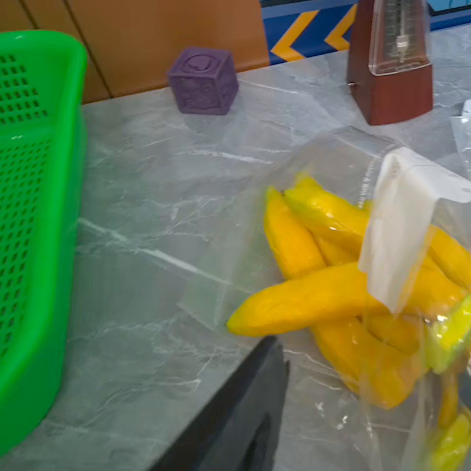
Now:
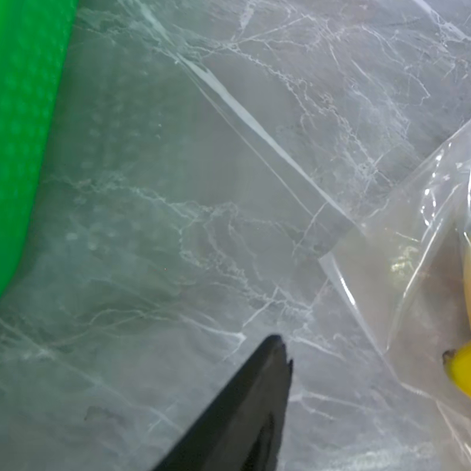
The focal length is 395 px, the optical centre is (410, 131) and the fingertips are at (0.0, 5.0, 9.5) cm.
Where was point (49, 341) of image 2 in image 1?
[82, 424]
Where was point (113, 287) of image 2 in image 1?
[115, 382]
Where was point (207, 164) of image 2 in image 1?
[162, 297]
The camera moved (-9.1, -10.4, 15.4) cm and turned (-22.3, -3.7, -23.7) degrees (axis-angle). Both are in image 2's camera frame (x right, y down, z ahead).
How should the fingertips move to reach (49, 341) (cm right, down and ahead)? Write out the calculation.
Same point in image 1: (82, 424)
Lens distortion: small
With the camera's turn undone = (82, 424) rotated by (22.3, 3.7, 23.7) degrees = (111, 109)
Shift in y = 109 - 341 = -232 px
Pixels from centre = 109 - 131 = -22 px
Depth = (focal length * move down - pixels from centre * move ahead) / shift = (395 * (-10.4) - (-22) * 15.4) / (-232) = (-4108 - (-338.8)) / (-232) = -3769.2 / (-232) = 16.2 cm
Right of the camera: about -14.8 cm
Down from the camera: about 8.1 cm
Offset = (right, down, depth) - fingertips = (-14.8, 8.1, 16.2) - (0.0, 5.0, 9.5) = (-14.8, 3.1, 6.7) cm
Between the fingers? no
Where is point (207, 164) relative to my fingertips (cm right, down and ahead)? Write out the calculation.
Same point in image 1: (162, 297)
Lens distortion: small, but non-square pixels can throw off triangulation
Depth by eye: about 19.0 cm
Right of the camera = (x - centre x) * depth / focal length = (207 - 410) * 19.0 / 395 = -9.8 cm
Down from the camera = (y - centre y) * depth / focal length = (164 - 131) * 19.0 / 395 = 1.6 cm
Offset = (right, down, depth) - fingertips = (-9.8, 1.6, 19.0) - (0.0, 5.0, 9.5) = (-9.8, -3.4, 9.5) cm
Between the fingers? no
